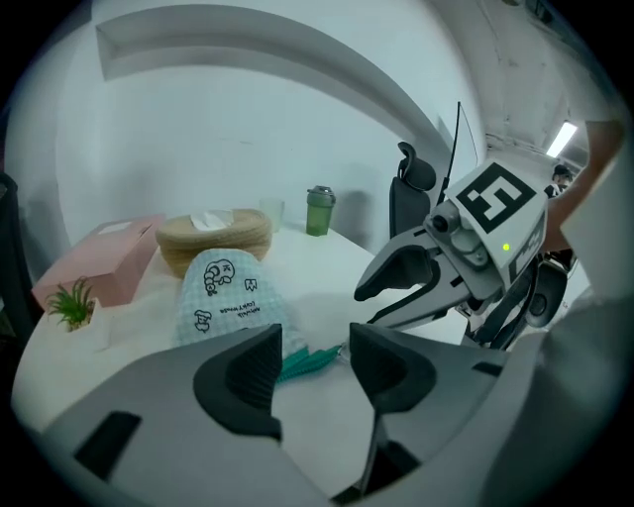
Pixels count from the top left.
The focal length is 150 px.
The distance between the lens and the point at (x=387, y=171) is thirty-two inches.
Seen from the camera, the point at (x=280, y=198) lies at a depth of twenty-three inches.
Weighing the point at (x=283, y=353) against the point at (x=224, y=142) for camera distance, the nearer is the point at (x=283, y=353).
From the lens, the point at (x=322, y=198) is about sixteen inches away.
